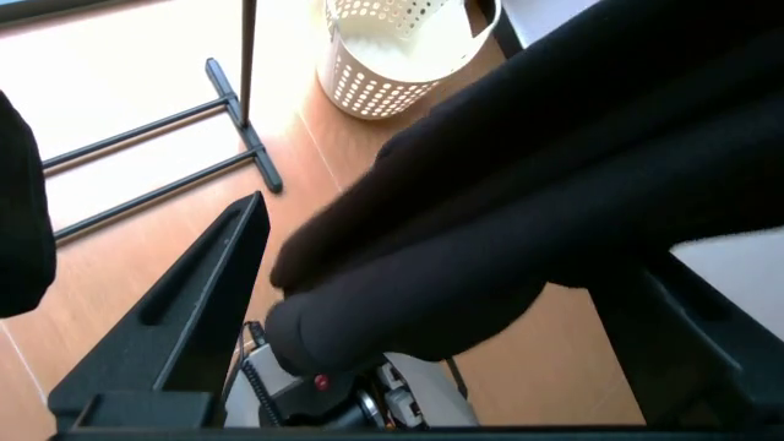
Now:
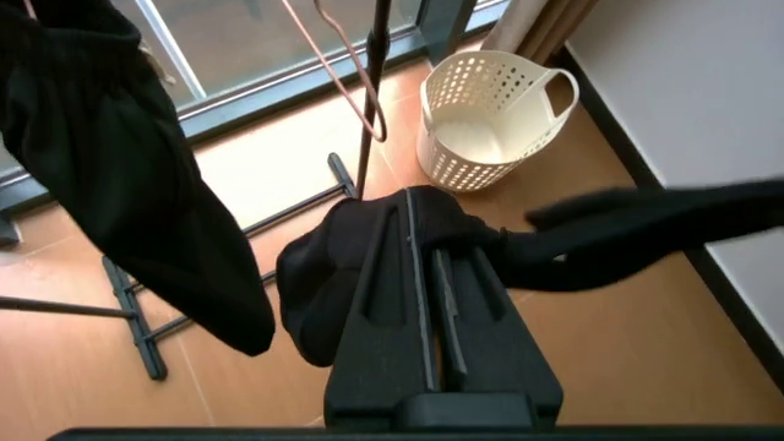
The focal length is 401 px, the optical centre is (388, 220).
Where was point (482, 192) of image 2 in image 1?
[389, 122]
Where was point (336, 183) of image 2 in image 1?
[216, 96]
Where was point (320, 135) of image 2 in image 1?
[197, 32]
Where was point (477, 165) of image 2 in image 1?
[386, 83]
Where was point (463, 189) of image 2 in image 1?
[369, 115]
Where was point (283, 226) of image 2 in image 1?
[148, 143]
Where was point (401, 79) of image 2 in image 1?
out of view
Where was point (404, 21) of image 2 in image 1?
out of view
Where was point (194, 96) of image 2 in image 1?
out of view
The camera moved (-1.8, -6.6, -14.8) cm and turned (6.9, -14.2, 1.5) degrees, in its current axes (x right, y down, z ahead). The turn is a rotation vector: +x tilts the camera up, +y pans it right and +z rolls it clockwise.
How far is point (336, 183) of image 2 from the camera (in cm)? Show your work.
In image 1: (216, 96)
Lens distortion: small
Without the rotation = (216, 96) rotated by (-6.9, 14.2, -1.5) degrees = (325, 157)
Parallax in y = 157 - 183 = -26 px
Pixels from centre = 157 - 220 = -63 px
Depth = (focal length × move down - pixels from centre × move ahead) / parallax = (401 × (-6.6) - (-63) × (-14.8)) / (-26) = (-2646.6 - 932.4) / (-26) = -3579 / (-26) = 137.7 cm
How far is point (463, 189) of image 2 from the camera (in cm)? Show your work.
In image 1: (369, 115)
Lens distortion: small
Without the rotation = (369, 115) rotated by (-6.9, 14.2, -1.5) degrees = (467, 163)
Parallax in y = 163 - 189 = -26 px
Pixels from centre = 163 - 220 = -57 px
Depth = (focal length × move down - pixels from centre × move ahead) / parallax = (401 × (-6.6) - (-57) × (-14.8)) / (-26) = (-2646.6 - 843.6) / (-26) = -3490.2 / (-26) = 134.2 cm
